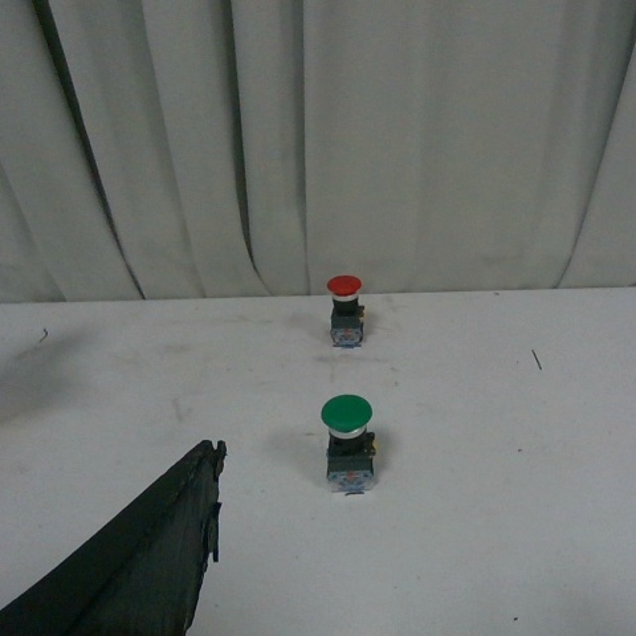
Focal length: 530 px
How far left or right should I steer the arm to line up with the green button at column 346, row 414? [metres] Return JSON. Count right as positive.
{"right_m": -0.027}
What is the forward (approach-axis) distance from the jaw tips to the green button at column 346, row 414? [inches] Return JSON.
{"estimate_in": 9.0}
